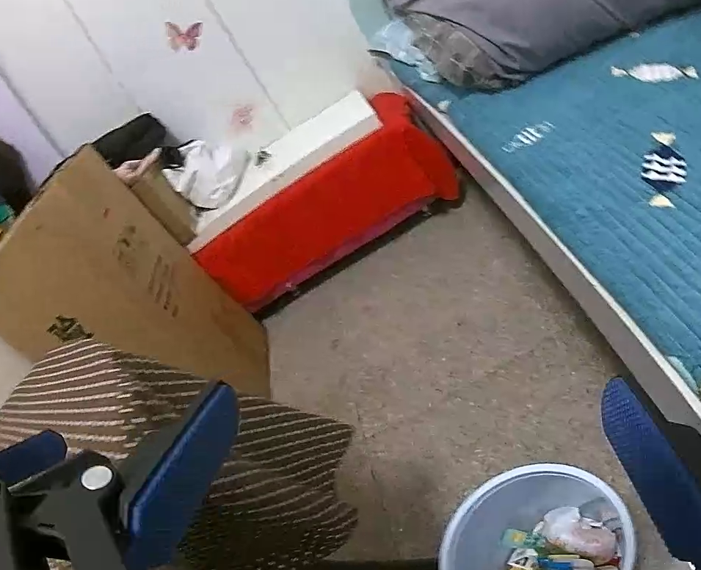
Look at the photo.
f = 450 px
**Question:** Roughly how far is the spot at (112, 301) from the spot at (163, 442) in the actual scene?
a: 9054 millimeters b: 4342 millimeters c: 2082 millimeters d: 998 millimeters
**Answer:** d

**Question:** i need the depth for the spot at (107, 156)
a: 1183 millimeters b: 630 millimeters
**Answer:** a

**Question:** The spot at (586, 86) and the spot at (407, 92): which one is nearer to the camera?
a: the spot at (586, 86) b: the spot at (407, 92)
**Answer:** a

**Question:** What is the depth value of the spot at (213, 366)?
a: 570 millimeters b: 1106 millimeters
**Answer:** b

**Question:** Does the spot at (112, 301) fall at a range of less than 1600 millimeters from the camera?
a: Yes b: No
**Answer:** a

**Question:** Estimate how far the spot at (213, 366) lies from the spot at (407, 92) in the physical scene.
a: 937 millimeters b: 262 millimeters c: 139 millimeters d: 495 millimeters
**Answer:** a

